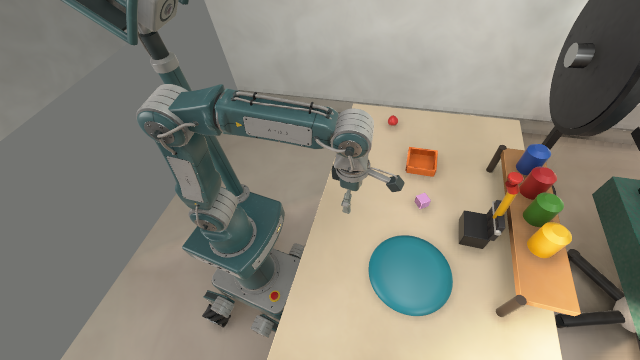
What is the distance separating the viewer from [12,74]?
2.851 meters

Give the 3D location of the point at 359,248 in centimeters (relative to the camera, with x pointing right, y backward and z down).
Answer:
(12.5, -91.1, 21.8)

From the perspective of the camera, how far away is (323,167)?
2245mm

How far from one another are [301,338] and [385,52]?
1.968 metres

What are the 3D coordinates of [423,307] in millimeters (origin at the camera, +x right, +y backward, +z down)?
(279, -772, 344)

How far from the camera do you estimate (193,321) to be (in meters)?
1.635

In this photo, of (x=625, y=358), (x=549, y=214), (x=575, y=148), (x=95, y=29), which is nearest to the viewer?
(x=549, y=214)

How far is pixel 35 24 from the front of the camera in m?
2.958

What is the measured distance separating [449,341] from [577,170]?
78.94 inches

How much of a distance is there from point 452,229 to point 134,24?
960 millimetres

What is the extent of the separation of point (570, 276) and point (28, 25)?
14.968ft

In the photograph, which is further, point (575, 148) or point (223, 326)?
point (575, 148)

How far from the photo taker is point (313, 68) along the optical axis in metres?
2.368

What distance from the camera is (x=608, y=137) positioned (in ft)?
6.910

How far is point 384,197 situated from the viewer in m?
1.018

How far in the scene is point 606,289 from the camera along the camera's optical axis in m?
1.488

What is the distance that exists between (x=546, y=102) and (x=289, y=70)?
196.1 cm

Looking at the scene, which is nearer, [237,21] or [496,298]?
[496,298]

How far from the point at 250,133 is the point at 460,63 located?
1.992m

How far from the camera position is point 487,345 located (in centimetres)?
72.2

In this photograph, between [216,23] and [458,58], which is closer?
[458,58]

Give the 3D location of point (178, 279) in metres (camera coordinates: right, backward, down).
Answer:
(-0.887, -1.797, 0.624)

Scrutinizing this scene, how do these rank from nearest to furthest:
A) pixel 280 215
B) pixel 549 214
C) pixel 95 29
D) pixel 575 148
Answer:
pixel 549 214 → pixel 280 215 → pixel 575 148 → pixel 95 29
